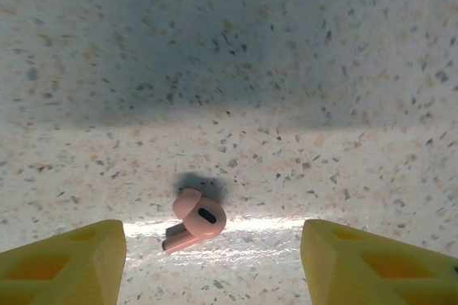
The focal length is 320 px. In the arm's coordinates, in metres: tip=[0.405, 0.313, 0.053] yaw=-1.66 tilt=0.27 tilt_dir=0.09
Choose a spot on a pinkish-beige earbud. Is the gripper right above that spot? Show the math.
Pinkish-beige earbud: at (204, 217)
Where the gripper would land: (216, 183)
Gap right in the image ≈ -0.005 m
Gap up in the image ≈ -0.009 m
Image right, in the arm's axes = (cos(yaw), sin(yaw)) = (cos(-1.66), sin(-1.66)) = (-0.089, -0.996)
Image up, in the arm's axes = (-sin(yaw), cos(yaw)) = (0.996, -0.089)
Move = gap right × image right + gap up × image up = -0.005 × (-0.089, -0.996) + (-0.009) × (0.996, -0.089) = (-0.009, 0.006) m
Goal = tip + move = (0.405, 0.313) + (-0.009, 0.006) = (0.396, 0.319) m
Distance to move = √((-0.009)² + 0.006²) = 0.011 m
Lined up (within 0.02 m)? 0.011 < 0.02, so yes
